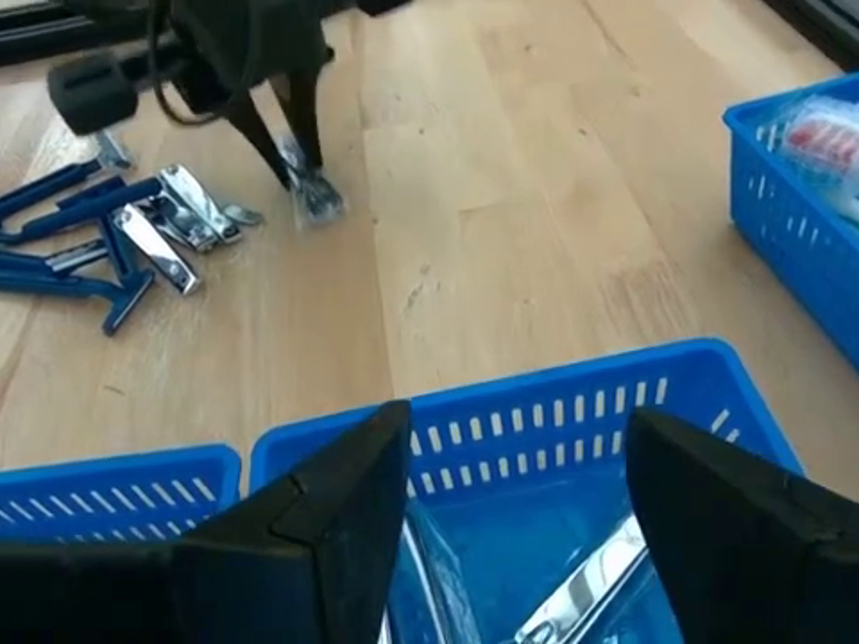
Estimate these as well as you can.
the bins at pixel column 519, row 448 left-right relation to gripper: right
